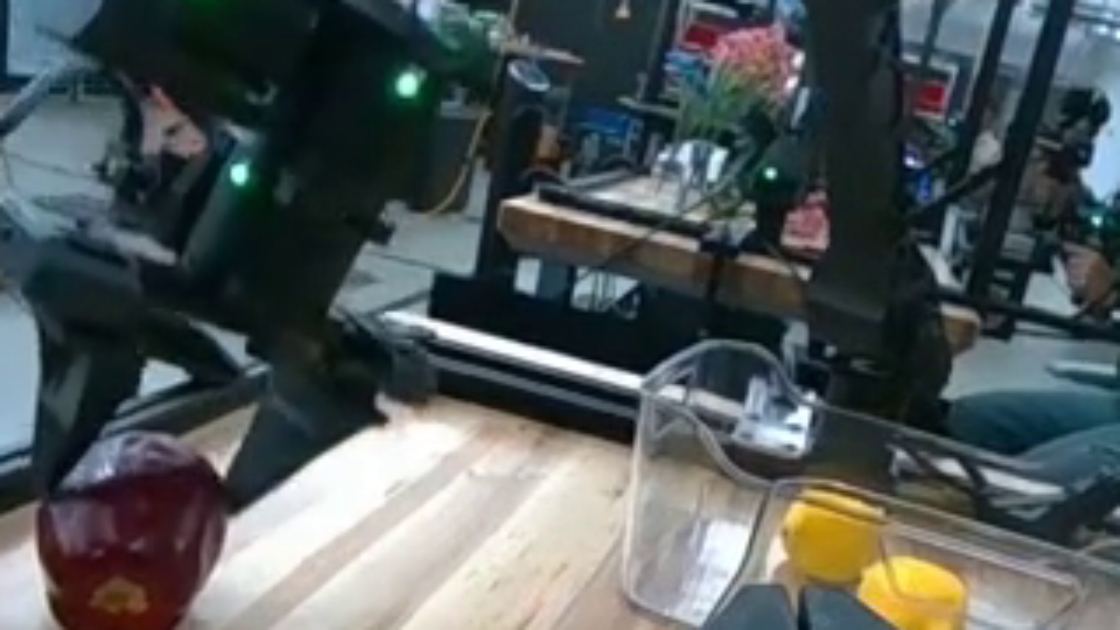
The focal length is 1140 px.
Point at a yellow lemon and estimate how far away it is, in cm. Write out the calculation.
Location: (915, 593)
Edges: (873, 567), (964, 627)
Span in pixels = sqrt((964 - 873)^2 + (627 - 567)^2) = 109 px
Actual span: about 5.1 cm
Depth = focal length * actual span / span in pixels = 1140 * 5.1 / 109 = 53.3 cm
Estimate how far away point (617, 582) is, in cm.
57.1
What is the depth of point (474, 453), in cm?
69.5
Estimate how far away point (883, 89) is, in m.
0.609
